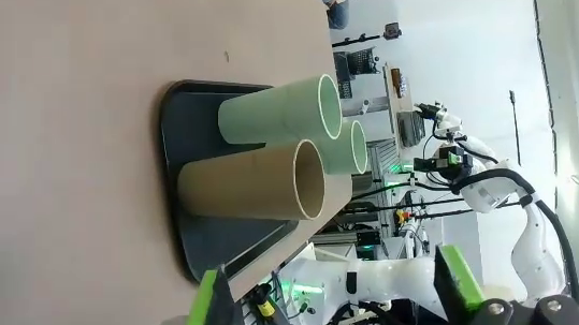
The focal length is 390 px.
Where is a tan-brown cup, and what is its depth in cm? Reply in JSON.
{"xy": [275, 183], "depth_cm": 36.9}
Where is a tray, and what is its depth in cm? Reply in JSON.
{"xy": [208, 242], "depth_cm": 45.8}
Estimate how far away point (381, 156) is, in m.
2.460
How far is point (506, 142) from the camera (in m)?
3.268
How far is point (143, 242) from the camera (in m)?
0.352
